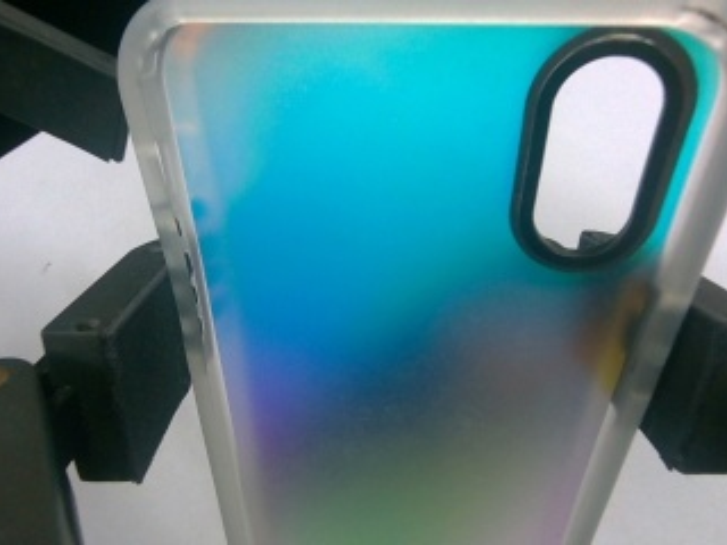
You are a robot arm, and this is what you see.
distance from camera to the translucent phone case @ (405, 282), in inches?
2.9
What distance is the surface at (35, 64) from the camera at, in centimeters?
11.6
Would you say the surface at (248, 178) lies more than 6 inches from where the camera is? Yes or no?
No.
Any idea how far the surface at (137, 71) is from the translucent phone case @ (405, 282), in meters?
0.046
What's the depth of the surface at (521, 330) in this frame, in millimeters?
76
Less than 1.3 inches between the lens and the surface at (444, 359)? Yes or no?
No.
